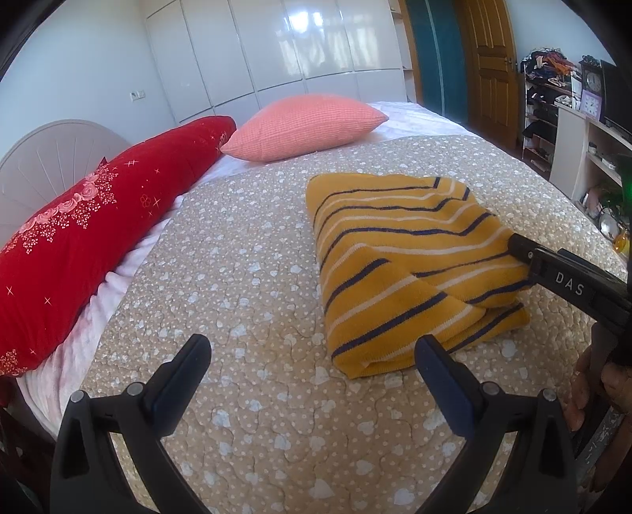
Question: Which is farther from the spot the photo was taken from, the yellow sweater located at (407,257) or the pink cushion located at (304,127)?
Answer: The pink cushion.

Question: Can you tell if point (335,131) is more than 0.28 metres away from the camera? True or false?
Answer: True.

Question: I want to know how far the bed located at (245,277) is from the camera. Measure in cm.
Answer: 29.1 centimetres.

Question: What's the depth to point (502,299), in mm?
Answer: 144 millimetres.

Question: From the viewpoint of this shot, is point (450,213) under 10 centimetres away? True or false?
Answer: False.

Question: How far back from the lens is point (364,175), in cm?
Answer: 29.8 centimetres.

